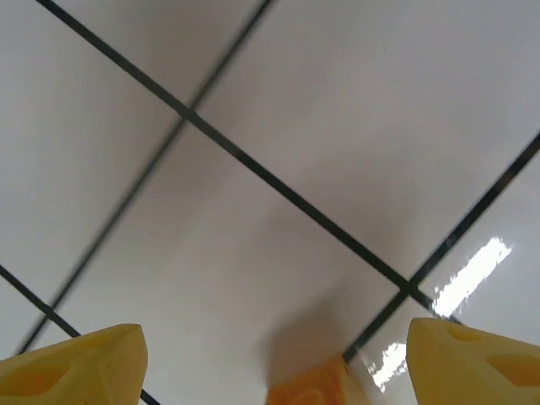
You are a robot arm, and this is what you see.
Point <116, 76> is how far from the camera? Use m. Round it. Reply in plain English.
Maybe 0.14 metres.

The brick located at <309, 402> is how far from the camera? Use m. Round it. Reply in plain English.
Maybe 0.11 metres.

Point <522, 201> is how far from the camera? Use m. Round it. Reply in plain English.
Maybe 0.12 metres.

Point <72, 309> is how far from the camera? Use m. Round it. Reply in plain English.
Maybe 0.15 metres.

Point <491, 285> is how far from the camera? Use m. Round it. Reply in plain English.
Maybe 0.12 metres.

